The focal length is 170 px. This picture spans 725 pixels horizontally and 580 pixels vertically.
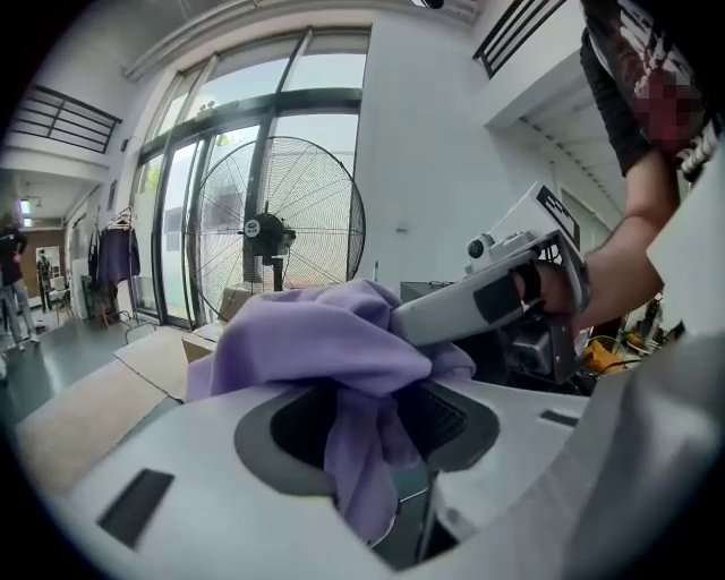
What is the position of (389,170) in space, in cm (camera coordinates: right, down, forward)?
(17.8, -85.0, 111.6)

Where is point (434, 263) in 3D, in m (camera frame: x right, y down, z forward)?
(0.537, -0.172, 1.260)

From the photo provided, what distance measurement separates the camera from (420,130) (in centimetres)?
105.9

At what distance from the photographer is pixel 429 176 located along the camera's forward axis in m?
1.136

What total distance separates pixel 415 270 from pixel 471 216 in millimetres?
666

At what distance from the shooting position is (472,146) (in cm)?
109.5

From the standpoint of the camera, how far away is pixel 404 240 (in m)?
1.218

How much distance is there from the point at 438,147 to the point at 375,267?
119.0 centimetres

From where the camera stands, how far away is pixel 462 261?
127.1 centimetres

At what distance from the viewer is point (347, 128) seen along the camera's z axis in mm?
1316

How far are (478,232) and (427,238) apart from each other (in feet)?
1.571

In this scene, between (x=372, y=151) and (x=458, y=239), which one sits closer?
(x=372, y=151)

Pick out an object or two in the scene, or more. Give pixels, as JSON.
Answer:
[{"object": "purple garment", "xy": [329, 340]}]

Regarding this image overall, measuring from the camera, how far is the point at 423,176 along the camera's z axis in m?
1.135

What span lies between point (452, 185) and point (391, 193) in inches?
20.38

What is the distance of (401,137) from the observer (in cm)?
106.7
